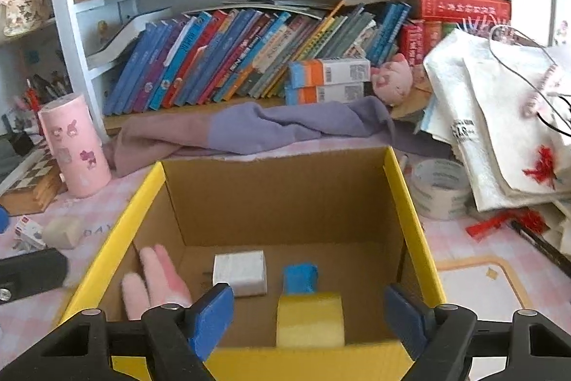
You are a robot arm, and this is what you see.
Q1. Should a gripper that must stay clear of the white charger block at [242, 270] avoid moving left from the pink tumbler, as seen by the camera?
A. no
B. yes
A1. A.

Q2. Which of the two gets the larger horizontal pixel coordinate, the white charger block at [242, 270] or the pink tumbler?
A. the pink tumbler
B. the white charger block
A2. B.

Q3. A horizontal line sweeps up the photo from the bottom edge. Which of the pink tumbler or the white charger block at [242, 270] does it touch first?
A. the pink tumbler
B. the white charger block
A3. B.

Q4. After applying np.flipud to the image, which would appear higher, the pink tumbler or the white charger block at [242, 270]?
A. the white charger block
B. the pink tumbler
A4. A.

